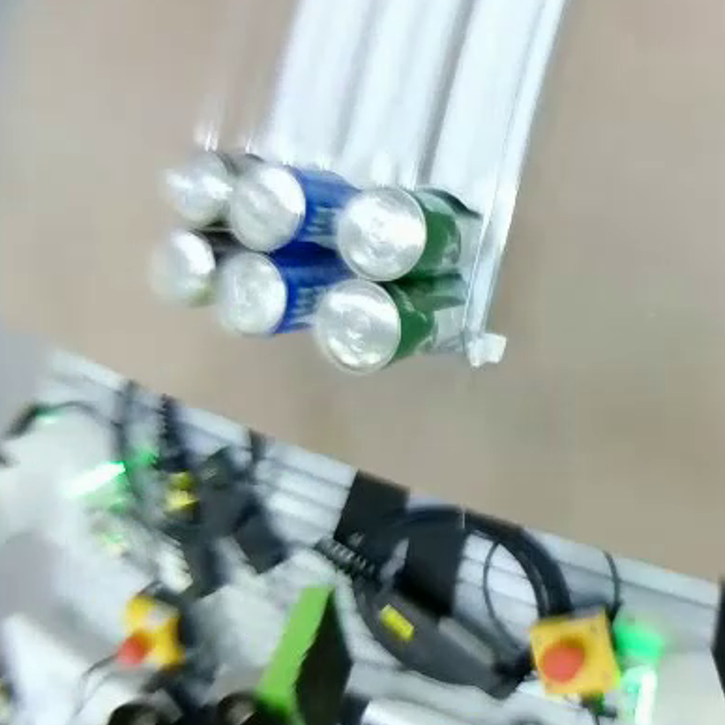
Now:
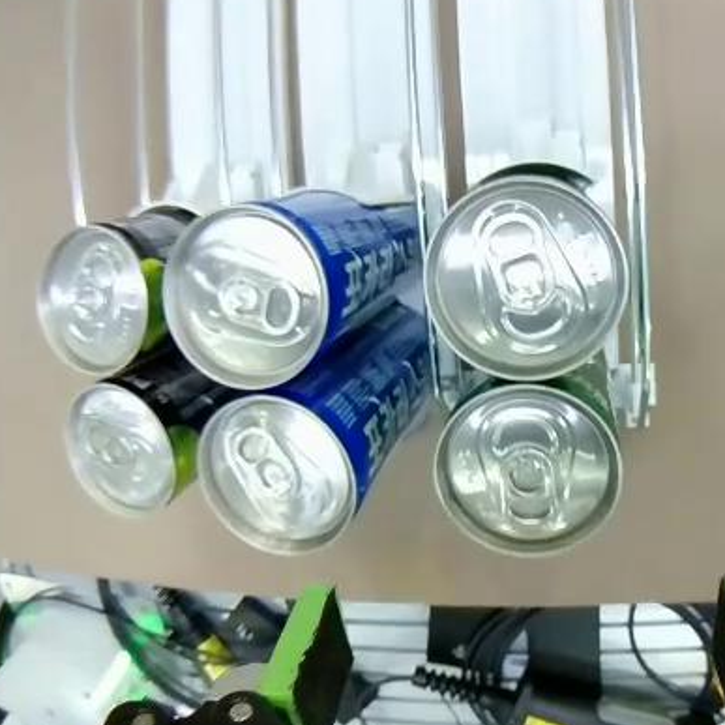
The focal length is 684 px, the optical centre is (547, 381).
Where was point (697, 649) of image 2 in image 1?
[532, 606]
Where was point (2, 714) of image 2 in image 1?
[6, 464]
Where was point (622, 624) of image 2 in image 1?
[481, 563]
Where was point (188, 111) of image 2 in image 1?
[286, 102]
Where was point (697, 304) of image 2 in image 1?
[543, 307]
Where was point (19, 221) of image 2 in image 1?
[164, 131]
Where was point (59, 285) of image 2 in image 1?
[182, 175]
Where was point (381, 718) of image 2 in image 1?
[284, 580]
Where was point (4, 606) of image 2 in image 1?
[37, 405]
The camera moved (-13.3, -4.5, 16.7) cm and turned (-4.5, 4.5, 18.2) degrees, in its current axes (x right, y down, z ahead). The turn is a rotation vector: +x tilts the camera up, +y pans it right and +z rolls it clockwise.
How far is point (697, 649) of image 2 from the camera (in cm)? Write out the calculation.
Same point in image 1: (532, 606)
Lens distortion: too large to triangulate
Depth ≈ 54.5 cm
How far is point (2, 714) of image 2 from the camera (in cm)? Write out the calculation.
Same point in image 1: (6, 464)
Lens distortion: too large to triangulate
Depth ≈ 39.5 cm
